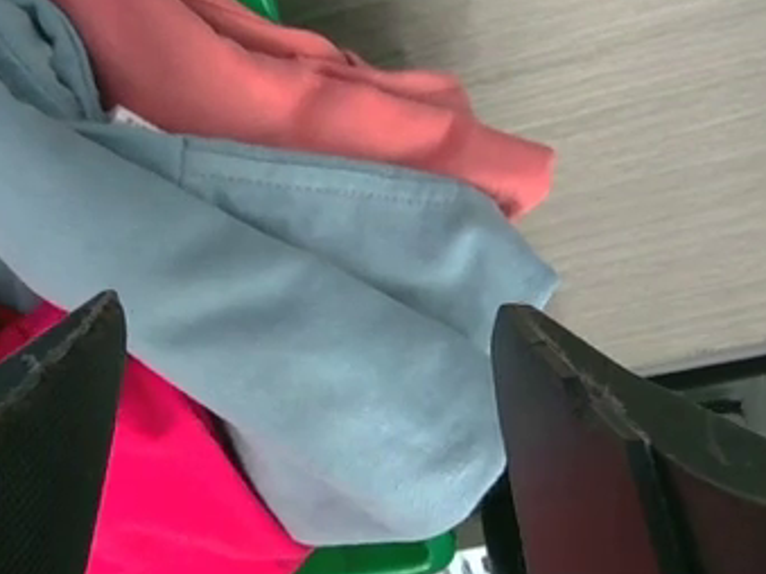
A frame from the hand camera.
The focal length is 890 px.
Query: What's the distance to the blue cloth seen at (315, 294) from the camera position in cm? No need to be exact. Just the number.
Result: 20
